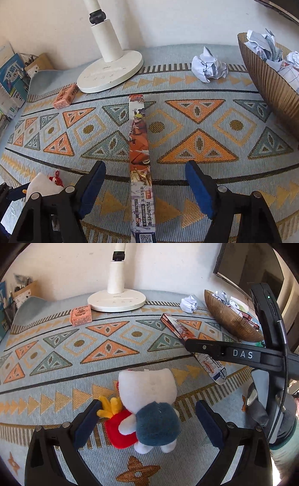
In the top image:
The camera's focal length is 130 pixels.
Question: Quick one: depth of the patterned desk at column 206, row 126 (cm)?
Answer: 14.4 centimetres.

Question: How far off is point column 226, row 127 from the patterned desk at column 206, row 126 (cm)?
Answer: 2.5 centimetres.

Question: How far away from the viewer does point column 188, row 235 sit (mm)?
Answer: 78 millimetres.

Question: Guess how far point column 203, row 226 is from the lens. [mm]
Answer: 80 millimetres.

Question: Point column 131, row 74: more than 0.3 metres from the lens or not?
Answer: No.

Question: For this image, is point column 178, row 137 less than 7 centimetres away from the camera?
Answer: No.

